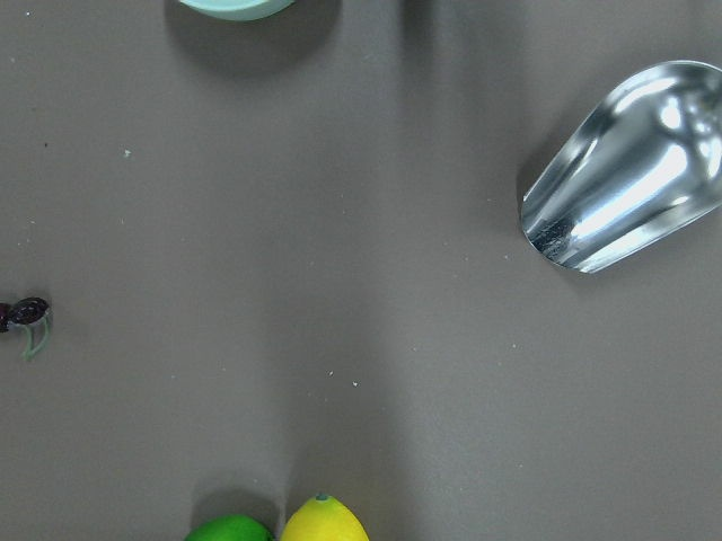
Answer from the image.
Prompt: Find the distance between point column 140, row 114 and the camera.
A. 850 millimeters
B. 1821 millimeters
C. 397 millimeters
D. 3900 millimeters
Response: C

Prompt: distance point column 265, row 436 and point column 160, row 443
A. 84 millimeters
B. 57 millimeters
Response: A

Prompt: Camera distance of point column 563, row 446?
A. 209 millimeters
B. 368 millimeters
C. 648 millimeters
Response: B

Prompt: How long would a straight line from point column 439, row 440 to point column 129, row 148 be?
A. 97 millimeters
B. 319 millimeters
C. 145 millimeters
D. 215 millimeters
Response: B

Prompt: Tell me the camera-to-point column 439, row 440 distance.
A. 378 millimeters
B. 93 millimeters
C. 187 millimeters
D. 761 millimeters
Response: A

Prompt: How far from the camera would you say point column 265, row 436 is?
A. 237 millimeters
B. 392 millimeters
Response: B

